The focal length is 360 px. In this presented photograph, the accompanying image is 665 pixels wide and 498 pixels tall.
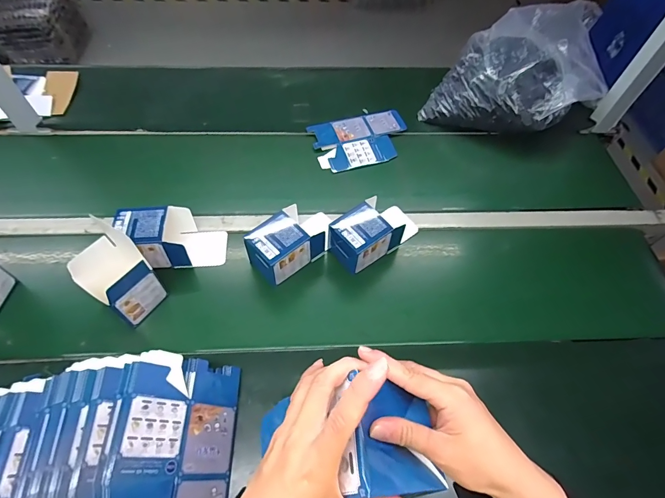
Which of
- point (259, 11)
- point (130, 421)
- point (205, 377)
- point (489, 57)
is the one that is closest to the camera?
point (130, 421)

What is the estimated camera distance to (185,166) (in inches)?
32.24

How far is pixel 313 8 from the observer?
235.6 centimetres

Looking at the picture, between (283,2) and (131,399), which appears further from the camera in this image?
(283,2)

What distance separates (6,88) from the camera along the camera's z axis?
2.482 ft

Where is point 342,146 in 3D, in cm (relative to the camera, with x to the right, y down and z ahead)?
(2.3, -24.1, 85.2)

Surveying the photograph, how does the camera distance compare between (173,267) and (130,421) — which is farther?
(173,267)

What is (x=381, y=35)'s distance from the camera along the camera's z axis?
97.11 inches

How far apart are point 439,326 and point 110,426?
544 millimetres

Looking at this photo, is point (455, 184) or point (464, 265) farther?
point (455, 184)

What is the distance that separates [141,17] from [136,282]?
2249 mm

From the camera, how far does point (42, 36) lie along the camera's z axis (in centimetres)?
172.7

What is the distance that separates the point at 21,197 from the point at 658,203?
7.523ft

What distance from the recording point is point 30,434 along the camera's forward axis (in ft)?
1.35

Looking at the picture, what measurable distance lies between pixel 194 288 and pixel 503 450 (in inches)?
22.43

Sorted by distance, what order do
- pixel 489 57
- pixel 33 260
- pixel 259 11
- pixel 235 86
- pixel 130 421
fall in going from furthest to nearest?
pixel 259 11 → pixel 235 86 → pixel 489 57 → pixel 33 260 → pixel 130 421

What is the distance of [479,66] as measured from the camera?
83.0 cm

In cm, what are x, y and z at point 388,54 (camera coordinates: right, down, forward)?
(39.1, -136.0, 254.8)

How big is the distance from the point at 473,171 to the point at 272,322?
61.2 cm

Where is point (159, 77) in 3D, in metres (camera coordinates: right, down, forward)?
(-0.452, -0.449, 0.954)

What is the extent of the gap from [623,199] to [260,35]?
7.626 feet

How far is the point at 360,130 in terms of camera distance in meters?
0.88

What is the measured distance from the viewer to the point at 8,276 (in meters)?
0.63
